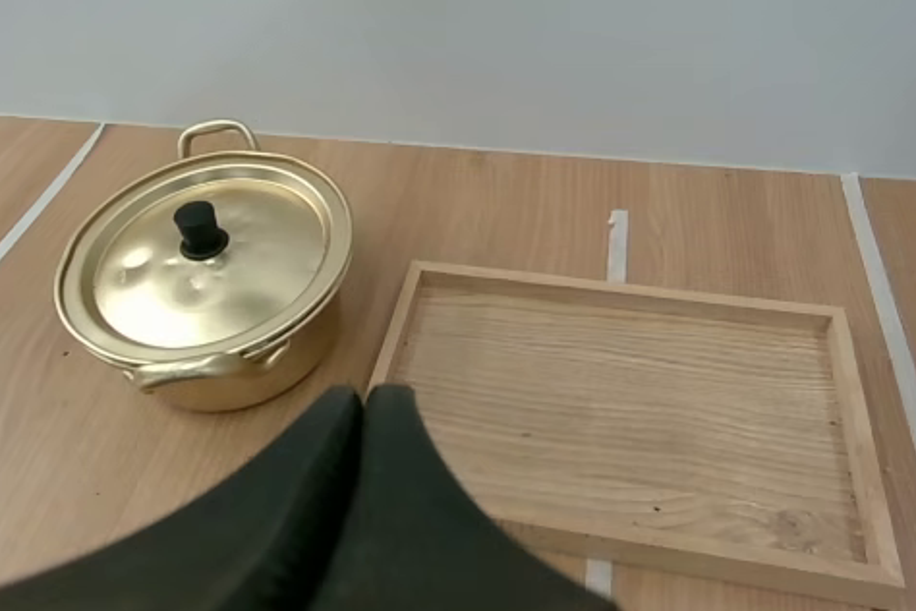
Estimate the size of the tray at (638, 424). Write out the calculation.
Physical size ≈ 26.1 cm
Edge pixels: (372, 377), (877, 462)
Size in the image = √((877 − 372)² + (462 − 377)²) = 512 px
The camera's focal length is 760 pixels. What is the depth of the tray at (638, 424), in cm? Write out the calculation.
Depth = focal length × physical size ÷ size in the image = 760 × 26.1 ÷ 512 = 38.7 cm
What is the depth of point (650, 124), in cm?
55.7
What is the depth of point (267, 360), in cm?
39.6
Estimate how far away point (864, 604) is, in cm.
33.7
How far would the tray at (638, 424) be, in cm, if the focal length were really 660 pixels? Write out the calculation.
Depth = focal length × physical size ÷ size in the image = 660 × 26.1 ÷ 512 = 33.6 cm
